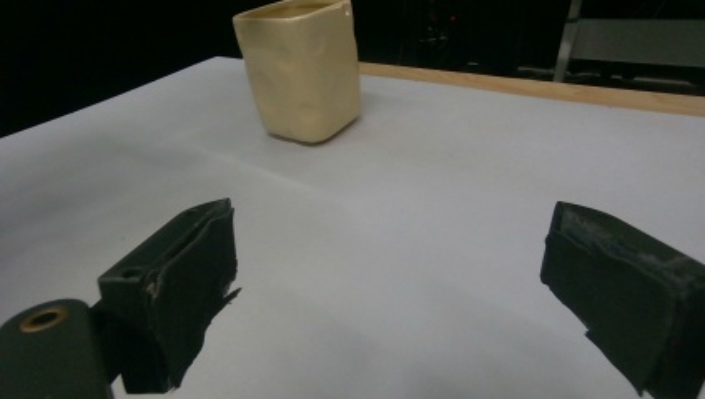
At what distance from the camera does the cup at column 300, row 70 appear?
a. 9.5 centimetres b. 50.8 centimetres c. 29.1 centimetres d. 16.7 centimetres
c
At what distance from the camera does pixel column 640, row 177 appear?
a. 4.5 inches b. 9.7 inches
b
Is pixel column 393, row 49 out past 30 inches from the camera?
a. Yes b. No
a
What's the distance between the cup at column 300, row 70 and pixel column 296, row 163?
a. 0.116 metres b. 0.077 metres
b
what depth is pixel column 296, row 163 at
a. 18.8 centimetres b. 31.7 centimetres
b
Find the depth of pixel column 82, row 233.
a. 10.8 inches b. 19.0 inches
a
